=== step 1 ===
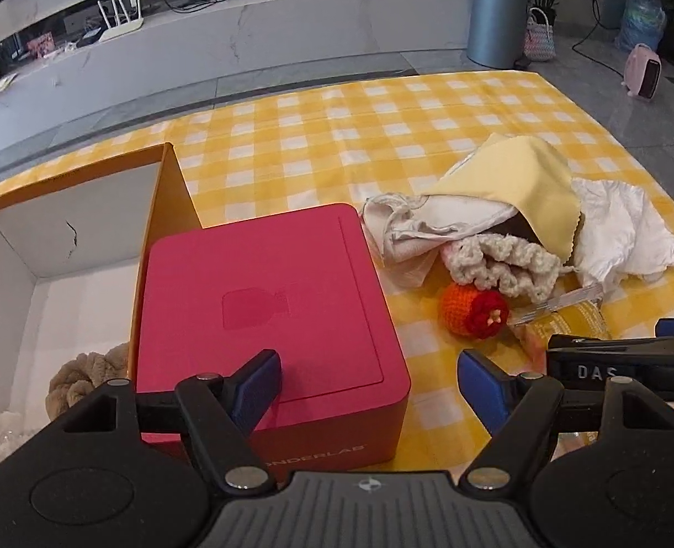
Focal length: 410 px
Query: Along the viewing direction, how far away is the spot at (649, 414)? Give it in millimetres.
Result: 70
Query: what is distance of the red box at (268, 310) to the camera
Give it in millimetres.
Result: 188
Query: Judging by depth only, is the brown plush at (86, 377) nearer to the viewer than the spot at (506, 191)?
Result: Yes.
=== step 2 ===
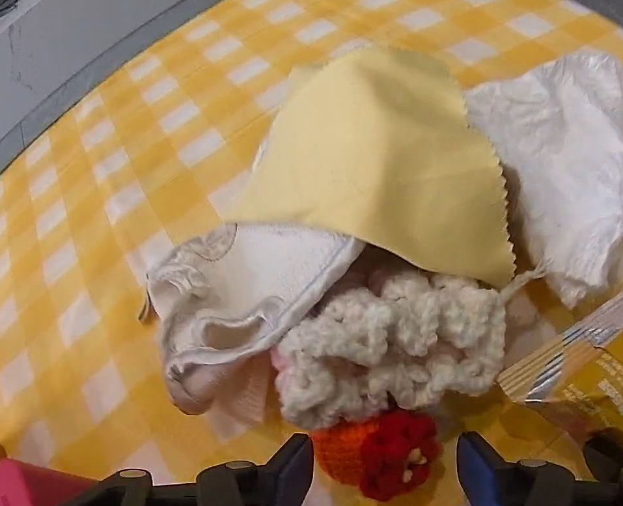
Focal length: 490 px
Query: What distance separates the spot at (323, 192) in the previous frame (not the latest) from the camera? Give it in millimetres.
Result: 413
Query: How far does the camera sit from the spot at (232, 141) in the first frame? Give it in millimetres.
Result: 490
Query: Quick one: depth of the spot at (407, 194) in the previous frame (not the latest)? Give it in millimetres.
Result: 405
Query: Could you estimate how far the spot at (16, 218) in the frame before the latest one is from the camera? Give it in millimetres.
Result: 299
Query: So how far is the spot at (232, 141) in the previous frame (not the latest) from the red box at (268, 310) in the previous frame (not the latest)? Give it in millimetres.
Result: 366
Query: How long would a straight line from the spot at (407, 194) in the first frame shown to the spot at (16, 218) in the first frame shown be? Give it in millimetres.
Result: 391
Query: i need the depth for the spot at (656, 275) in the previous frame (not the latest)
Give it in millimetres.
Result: 315
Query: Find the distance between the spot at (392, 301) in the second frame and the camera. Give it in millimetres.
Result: 156
